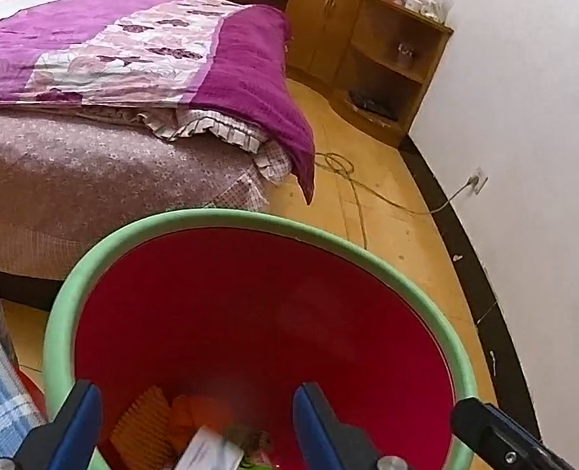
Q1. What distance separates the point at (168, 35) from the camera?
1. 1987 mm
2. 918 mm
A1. 2.

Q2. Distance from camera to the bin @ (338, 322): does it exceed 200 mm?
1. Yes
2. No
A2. 1.

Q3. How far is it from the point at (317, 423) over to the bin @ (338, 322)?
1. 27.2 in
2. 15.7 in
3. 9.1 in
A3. 3.

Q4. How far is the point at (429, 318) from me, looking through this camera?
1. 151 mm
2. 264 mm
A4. 2.

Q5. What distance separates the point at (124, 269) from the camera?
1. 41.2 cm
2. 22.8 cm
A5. 2.

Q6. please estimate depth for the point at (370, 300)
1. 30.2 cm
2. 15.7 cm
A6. 1.

